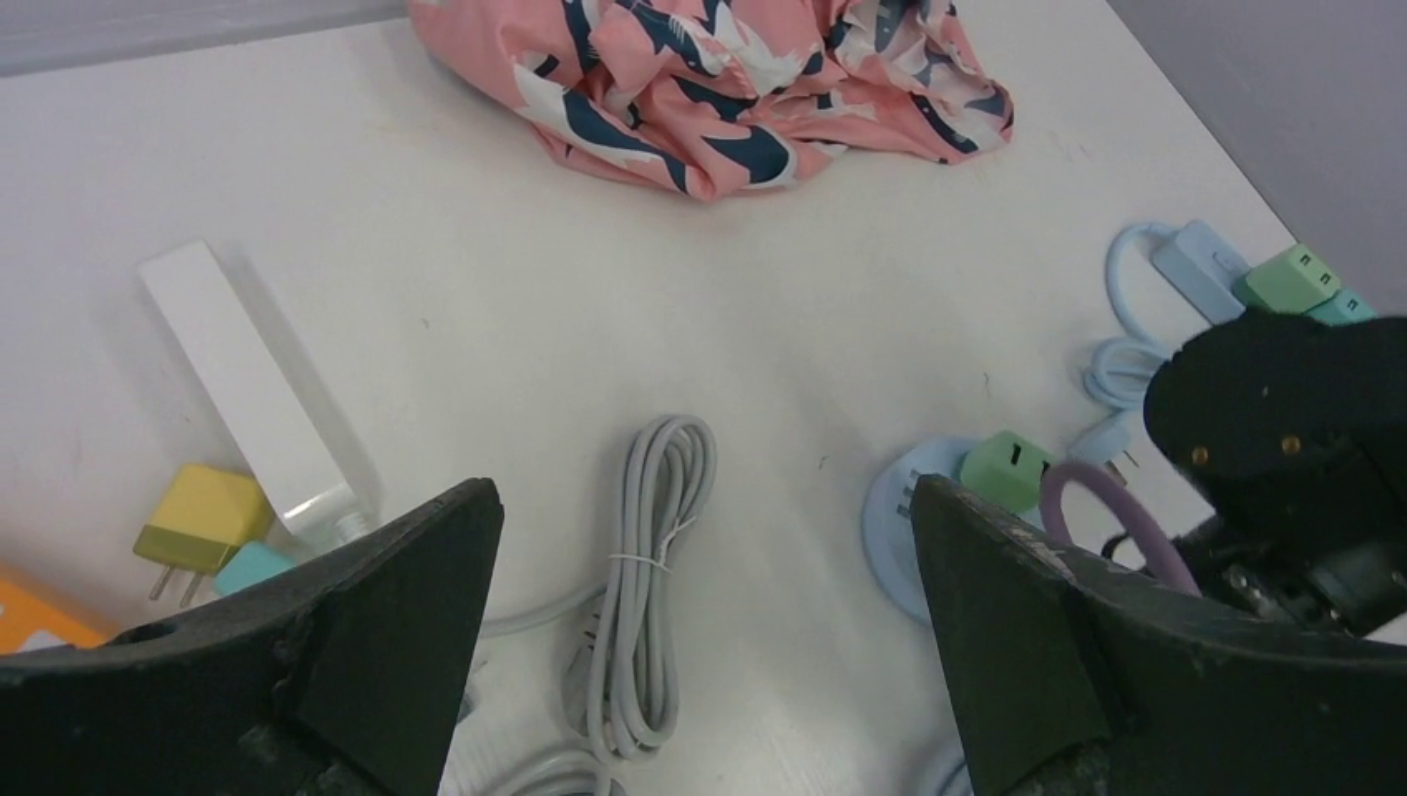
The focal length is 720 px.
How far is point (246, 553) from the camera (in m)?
0.309
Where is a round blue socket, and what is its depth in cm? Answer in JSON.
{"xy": [886, 554], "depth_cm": 41.7}
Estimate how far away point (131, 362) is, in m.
0.362
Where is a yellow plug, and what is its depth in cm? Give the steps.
Pixel: (213, 514)
Edges: (164, 497), (224, 563)
Span in the image = √((224 − 164)² + (563 − 497)²) = 89 px
Real span ≈ 4.0 cm
Distance = focal length × real span ÷ span in the image = 720 × 4.0 ÷ 89 = 32.4 cm
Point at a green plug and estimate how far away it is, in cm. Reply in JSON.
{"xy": [1009, 463], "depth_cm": 40.5}
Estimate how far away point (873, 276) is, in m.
0.492
